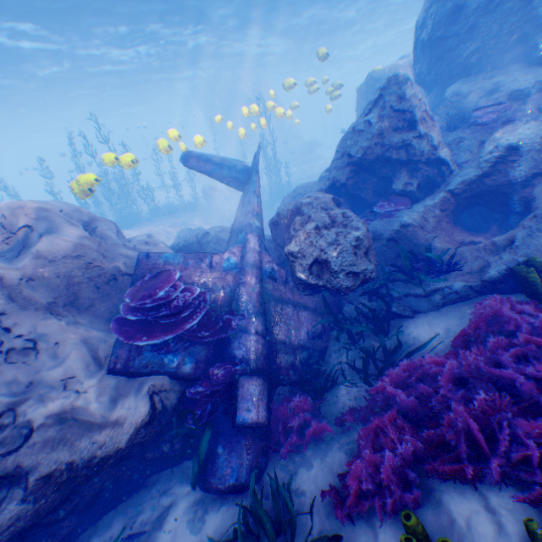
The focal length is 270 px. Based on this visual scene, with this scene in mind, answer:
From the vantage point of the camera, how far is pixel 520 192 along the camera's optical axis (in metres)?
6.46

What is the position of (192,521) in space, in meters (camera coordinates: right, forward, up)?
(-1.23, 4.26, -3.93)

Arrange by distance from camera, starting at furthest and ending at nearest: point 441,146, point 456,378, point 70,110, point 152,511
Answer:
point 70,110 → point 441,146 → point 152,511 → point 456,378

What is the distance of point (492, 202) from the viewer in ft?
23.2

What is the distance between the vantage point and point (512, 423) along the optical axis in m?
3.03

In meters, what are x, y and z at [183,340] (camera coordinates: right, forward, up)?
(-1.71, 5.29, -1.35)

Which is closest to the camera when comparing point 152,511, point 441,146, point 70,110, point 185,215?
point 152,511

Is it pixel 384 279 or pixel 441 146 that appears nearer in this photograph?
pixel 384 279

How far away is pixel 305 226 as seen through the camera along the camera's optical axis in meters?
6.30

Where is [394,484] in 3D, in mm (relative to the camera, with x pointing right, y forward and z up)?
(1417, 3117, -2460)

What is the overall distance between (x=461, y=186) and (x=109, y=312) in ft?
29.9

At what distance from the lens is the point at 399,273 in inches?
245

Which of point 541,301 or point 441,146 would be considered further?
point 441,146

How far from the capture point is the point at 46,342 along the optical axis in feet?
15.2

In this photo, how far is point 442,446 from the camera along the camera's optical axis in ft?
11.1

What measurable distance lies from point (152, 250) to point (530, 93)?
1226 centimetres

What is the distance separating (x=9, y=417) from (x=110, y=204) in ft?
71.7

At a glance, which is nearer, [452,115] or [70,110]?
[452,115]

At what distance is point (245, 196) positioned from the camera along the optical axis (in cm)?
832

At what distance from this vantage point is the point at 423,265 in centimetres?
622

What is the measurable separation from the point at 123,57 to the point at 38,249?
25915 mm

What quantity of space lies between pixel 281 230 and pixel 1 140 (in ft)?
203

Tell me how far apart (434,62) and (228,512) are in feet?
49.5
